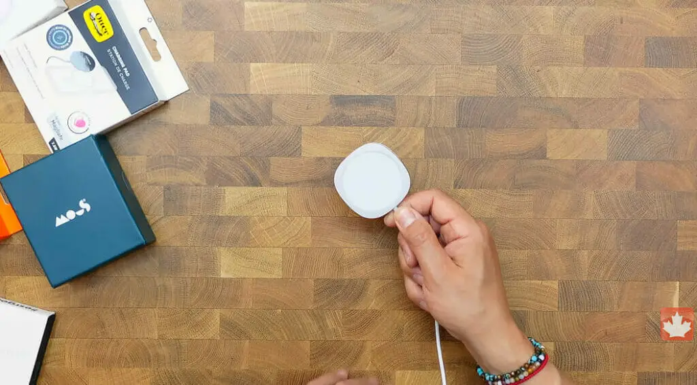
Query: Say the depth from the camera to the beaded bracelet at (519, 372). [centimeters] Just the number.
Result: 59.7
